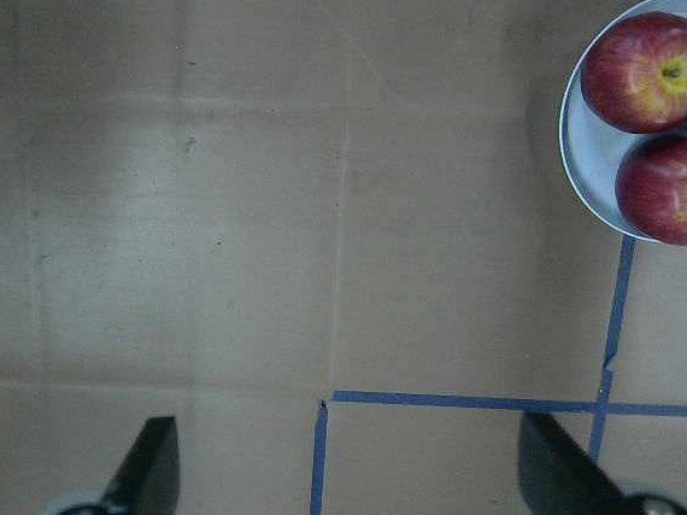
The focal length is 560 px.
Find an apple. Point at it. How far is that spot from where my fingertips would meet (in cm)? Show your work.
Where the fingertips would meet: pixel (345, 429), depth ≈ 16.0 cm
Apple: pixel (634, 68), depth ≈ 35.4 cm
Ahead = object depth − fingertip depth = 35.4 − 16.0 = 19.4 cm
Right of the fingertips ≈ 19.9 cm
Down from the fingertips ≈ -15.9 cm
Total distance = √(ahead² + right² + down²) = √(19.4² + 19.9² + (-15.9)²) = 32.0 cm
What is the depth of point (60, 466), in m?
0.492
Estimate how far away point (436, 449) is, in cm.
48.4
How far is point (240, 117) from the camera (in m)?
0.431
